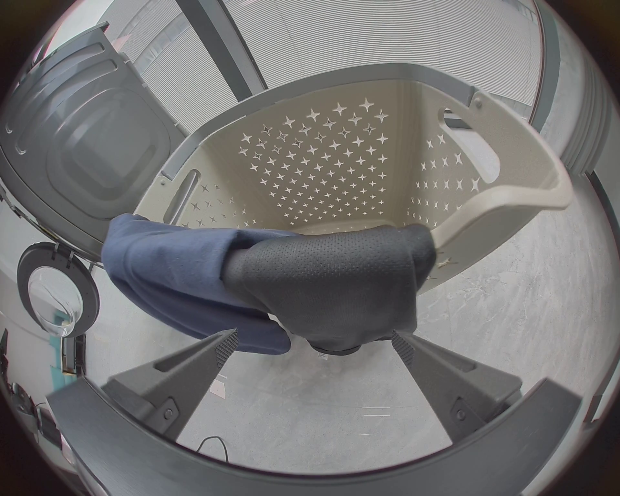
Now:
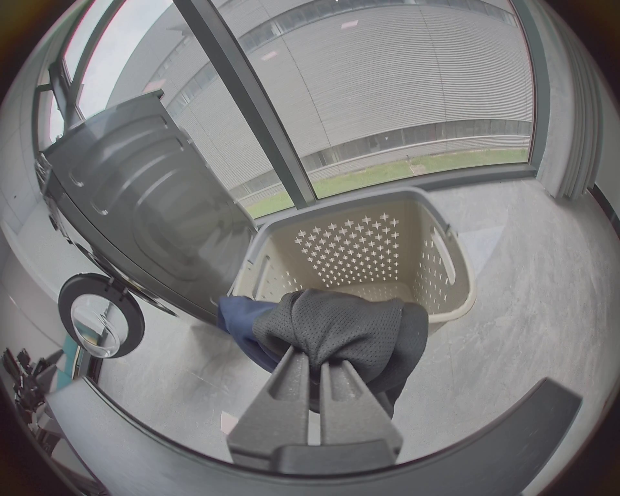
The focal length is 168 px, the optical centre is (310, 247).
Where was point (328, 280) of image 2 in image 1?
[291, 215]
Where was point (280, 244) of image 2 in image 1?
[217, 156]
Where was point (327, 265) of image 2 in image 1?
[288, 191]
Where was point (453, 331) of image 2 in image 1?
[451, 284]
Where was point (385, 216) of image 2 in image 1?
[367, 104]
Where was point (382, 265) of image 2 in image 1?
[362, 192]
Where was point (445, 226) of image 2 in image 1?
[467, 96]
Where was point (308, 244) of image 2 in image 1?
[258, 156]
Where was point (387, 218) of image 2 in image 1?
[370, 108]
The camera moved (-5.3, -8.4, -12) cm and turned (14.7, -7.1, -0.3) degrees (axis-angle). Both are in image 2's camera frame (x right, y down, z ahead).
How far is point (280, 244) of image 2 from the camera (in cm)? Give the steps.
In image 1: (217, 156)
Lens distortion: too large to triangulate
Depth ≈ 42.6 cm
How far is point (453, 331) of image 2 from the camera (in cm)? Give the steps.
In image 1: (451, 284)
Lens distortion: too large to triangulate
Depth ≈ 35.5 cm
